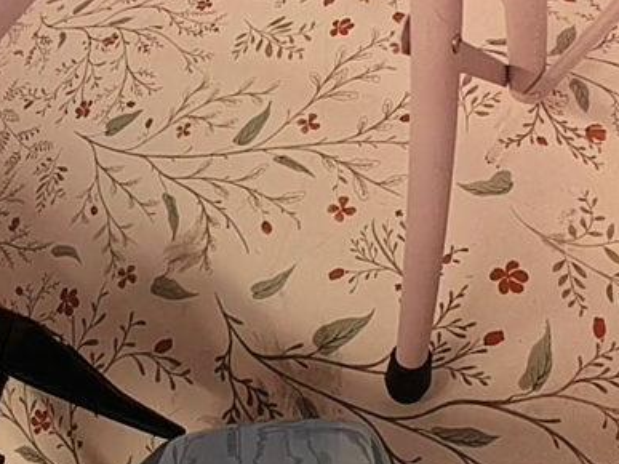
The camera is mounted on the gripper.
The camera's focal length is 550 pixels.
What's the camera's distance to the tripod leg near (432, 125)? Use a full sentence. The distance between the lens and the tripod leg near (432, 125) is 0.140 m.
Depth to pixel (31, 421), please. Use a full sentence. The distance from the camera to pixel (31, 421) is 0.285 m.
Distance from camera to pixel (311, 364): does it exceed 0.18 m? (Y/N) Y
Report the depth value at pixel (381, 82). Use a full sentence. Pixel (381, 82) sits 0.313 m from the camera.
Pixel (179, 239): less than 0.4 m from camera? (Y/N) Y
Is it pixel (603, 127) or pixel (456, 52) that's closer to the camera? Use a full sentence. In the comparison between pixel (603, 127) and pixel (456, 52), the closer to the camera is pixel (456, 52).
